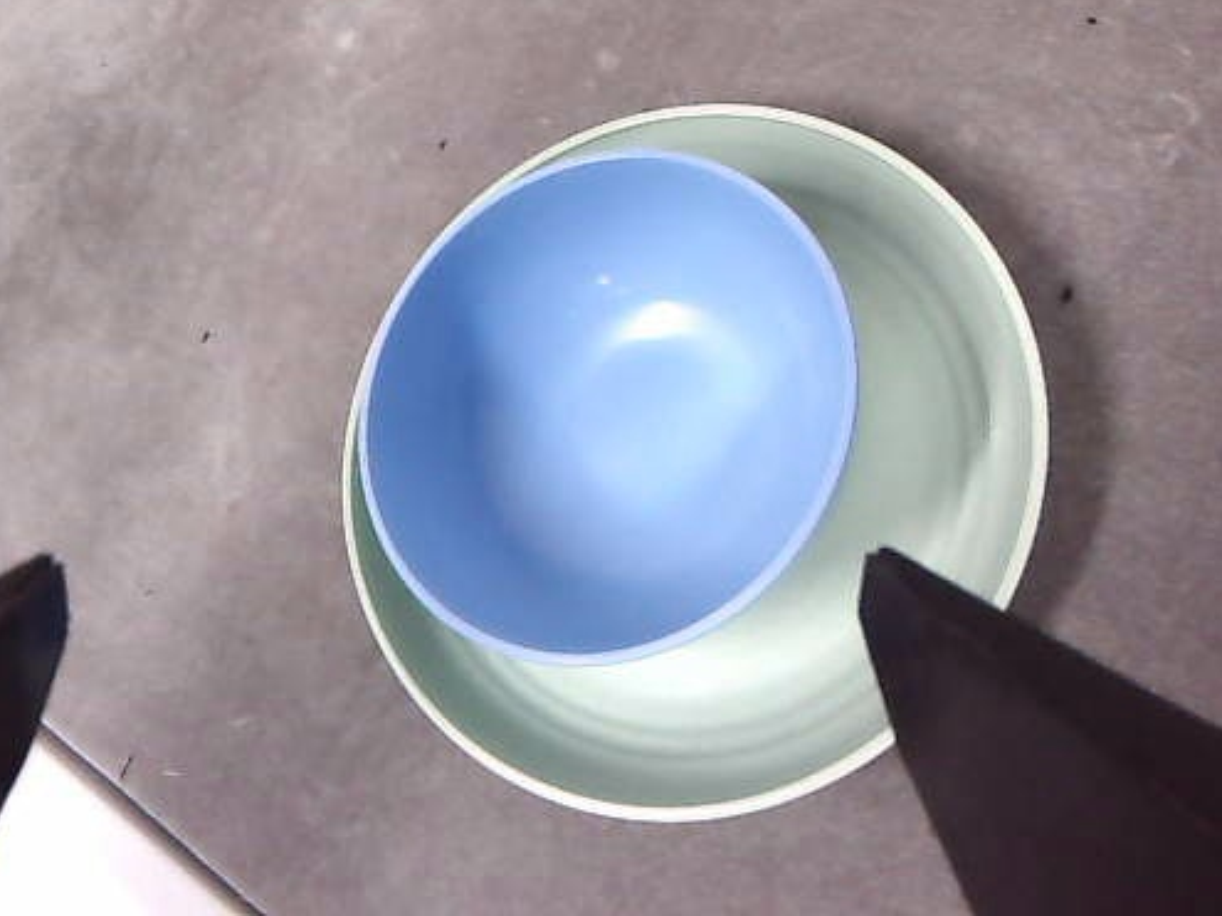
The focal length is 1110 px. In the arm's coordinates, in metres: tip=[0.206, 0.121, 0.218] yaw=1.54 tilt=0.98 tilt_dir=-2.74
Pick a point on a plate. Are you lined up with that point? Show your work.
Plate: at (951, 475)
Spot straight below the gripper: (863, 762)
Gap right in the image ≈ 0.028 m
Gap up in the image ≈ 0.070 m
Image right, in the arm's axes = (cos(yaw), sin(yaw)) = (cos(1.54), sin(1.54)) = (0.031, 1.000)
Image up, in the arm's axes = (-sin(yaw), cos(yaw)) = (-1.000, 0.031)
Move = gap right × image right + gap up × image up = 0.028 × (0.031, 1.000) + 0.070 × (-1.000, 0.031) = (-0.069, 0.030) m
Target = tip + move = (0.206, 0.121) + (-0.069, 0.030) = (0.137, 0.151) m
Distance to move = √((-0.069)² + 0.030²) = 0.075 m
Lined up (within 0.02 m)? 0.075 ≥ 0.02, so no
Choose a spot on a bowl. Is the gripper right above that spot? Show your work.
Bowl: at (611, 401)
Spot straight below the gripper: (863, 762)
Gap right in the image ≈ -0.062 m
Gap up in the image ≈ 0.107 m
Image right, in the arm's axes = (cos(yaw), sin(yaw)) = (cos(1.54), sin(1.54)) = (0.031, 1.000)
Image up, in the arm's axes = (-sin(yaw), cos(yaw)) = (-1.000, 0.031)
Move = gap right × image right + gap up × image up = -0.062 × (0.031, 1.000) + 0.107 × (-1.000, 0.031) = (-0.109, -0.059) m
Target = tip + move = (0.206, 0.121) + (-0.109, -0.059) = (0.097, 0.062) m
Distance to move = √((-0.109)² + (-0.059)²) = 0.124 m
Lined up (within 0.02 m)? 0.124 ≥ 0.02, so no
